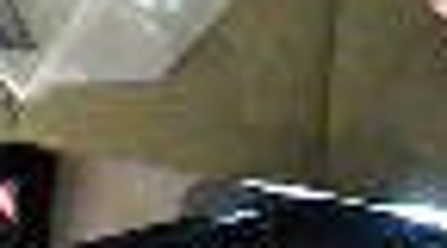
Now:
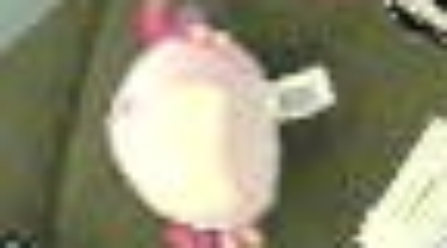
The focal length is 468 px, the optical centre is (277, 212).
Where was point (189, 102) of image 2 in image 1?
out of view
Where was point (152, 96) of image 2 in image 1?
out of view
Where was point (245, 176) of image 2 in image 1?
out of view
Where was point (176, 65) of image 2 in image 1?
out of view
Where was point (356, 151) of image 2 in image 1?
out of view
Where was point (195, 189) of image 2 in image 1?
out of view
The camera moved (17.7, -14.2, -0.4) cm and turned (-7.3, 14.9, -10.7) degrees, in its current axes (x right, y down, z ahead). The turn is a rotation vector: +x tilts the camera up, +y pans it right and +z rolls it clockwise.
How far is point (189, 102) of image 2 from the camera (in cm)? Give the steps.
Match in image 1: out of view, so can't triangulate
Depth by eye ≈ 26.6 cm
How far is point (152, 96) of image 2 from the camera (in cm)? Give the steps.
Match in image 1: out of view, so can't triangulate
Depth by eye ≈ 27.1 cm
